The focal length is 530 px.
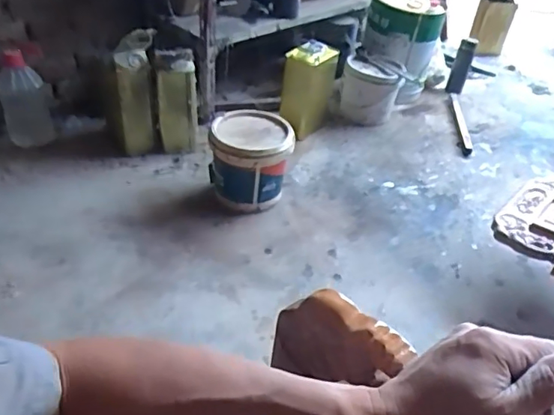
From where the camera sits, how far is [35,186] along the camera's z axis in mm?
1439

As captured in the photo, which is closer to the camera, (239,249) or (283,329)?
(283,329)

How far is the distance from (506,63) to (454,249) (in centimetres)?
145.6

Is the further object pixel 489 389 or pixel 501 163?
pixel 501 163

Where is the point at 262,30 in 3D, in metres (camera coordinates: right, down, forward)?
(-0.046, -0.579, 1.734)

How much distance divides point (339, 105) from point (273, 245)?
2.316 ft

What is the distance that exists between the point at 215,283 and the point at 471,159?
3.155 ft

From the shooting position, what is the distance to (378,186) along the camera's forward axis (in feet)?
5.003

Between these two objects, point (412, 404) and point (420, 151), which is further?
point (420, 151)

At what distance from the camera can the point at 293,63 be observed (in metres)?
1.615

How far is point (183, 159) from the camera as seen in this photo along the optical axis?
59.82 inches

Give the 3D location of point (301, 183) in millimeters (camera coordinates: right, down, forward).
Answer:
(71, -68, 1519)

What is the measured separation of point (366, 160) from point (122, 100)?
75.5cm

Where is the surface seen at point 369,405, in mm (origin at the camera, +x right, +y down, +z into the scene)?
(58, 125, 333)

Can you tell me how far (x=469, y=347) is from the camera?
1.060 ft

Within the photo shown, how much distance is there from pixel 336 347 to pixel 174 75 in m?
1.139

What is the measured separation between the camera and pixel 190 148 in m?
1.628

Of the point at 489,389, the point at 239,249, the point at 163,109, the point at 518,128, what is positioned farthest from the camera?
the point at 518,128

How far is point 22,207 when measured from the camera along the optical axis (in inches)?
53.48

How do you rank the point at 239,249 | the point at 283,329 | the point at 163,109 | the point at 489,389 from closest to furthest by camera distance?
the point at 489,389, the point at 283,329, the point at 239,249, the point at 163,109

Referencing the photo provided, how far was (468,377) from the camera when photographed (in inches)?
12.22

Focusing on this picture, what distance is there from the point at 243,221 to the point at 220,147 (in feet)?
0.684

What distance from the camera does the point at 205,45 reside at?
1.571m
